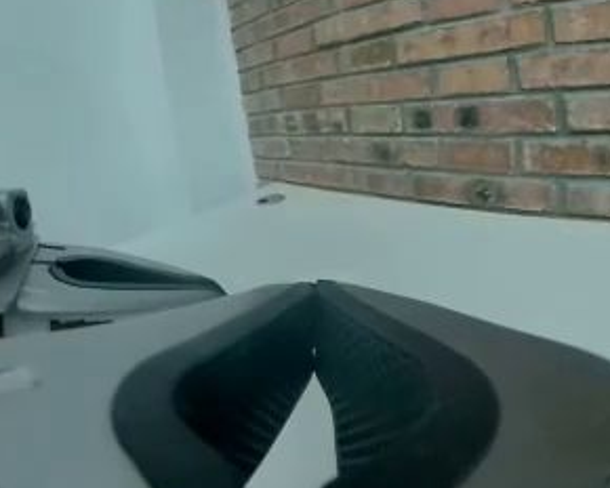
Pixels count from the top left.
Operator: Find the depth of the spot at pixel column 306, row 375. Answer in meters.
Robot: 0.118
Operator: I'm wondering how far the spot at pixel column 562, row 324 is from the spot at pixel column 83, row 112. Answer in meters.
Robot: 0.971
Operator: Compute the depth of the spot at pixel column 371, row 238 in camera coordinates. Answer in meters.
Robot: 0.479
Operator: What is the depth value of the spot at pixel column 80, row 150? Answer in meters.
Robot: 0.689
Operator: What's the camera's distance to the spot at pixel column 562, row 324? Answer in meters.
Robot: 0.251
